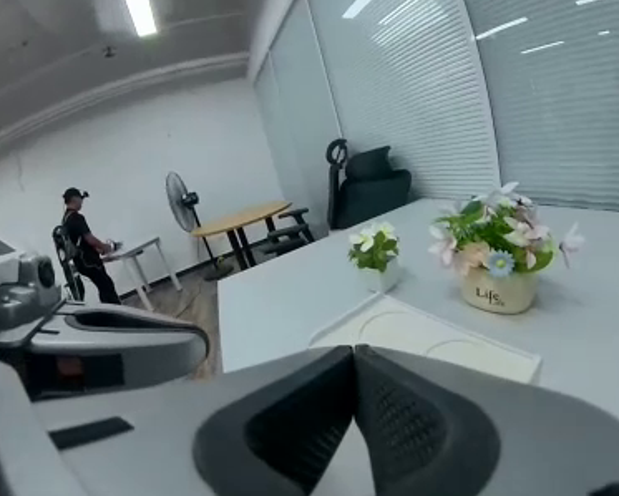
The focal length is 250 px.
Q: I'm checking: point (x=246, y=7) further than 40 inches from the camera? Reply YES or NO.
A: YES
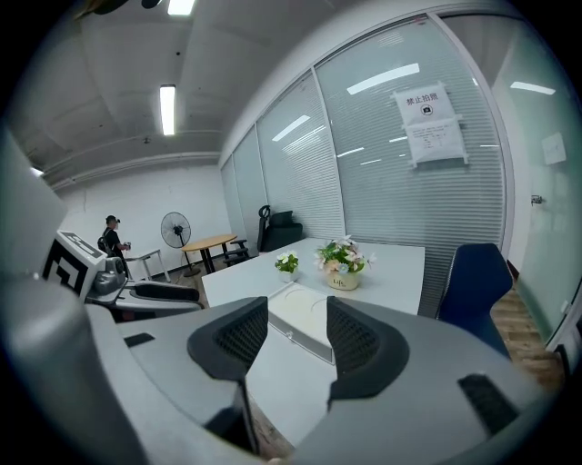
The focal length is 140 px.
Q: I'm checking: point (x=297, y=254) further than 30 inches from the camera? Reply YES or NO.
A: YES
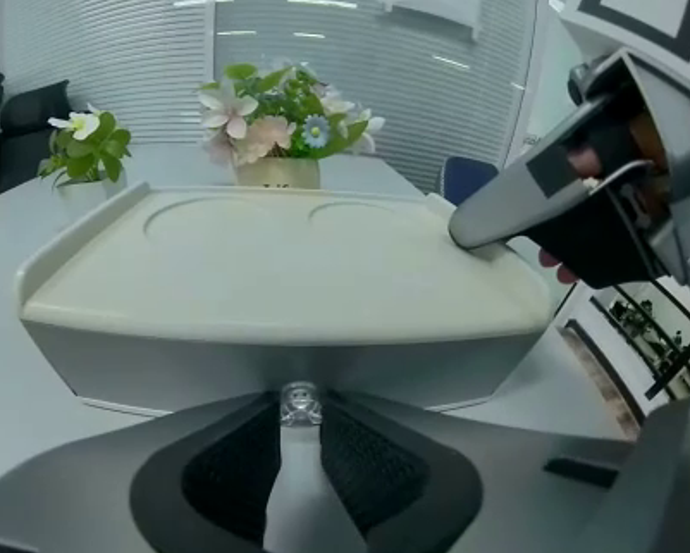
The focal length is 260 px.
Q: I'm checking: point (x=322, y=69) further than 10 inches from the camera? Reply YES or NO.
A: YES
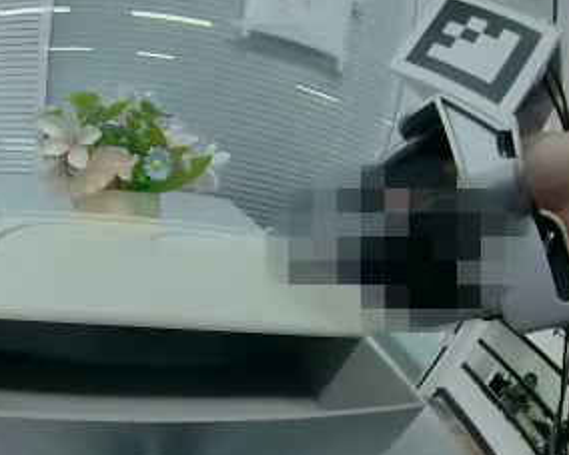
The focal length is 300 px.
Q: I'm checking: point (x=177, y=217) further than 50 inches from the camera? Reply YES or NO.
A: NO
